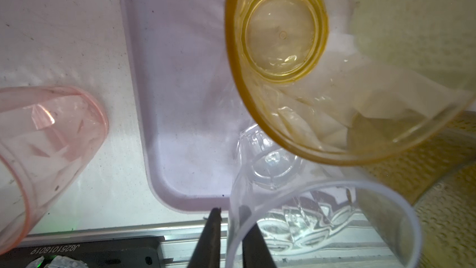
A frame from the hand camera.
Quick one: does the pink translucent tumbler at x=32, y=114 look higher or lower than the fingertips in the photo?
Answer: higher
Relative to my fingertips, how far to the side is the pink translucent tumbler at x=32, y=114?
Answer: 3.9 in to the left
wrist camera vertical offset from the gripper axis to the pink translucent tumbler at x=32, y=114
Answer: 1.8 in up
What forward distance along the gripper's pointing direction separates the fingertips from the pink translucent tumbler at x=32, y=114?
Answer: about 0.9 in
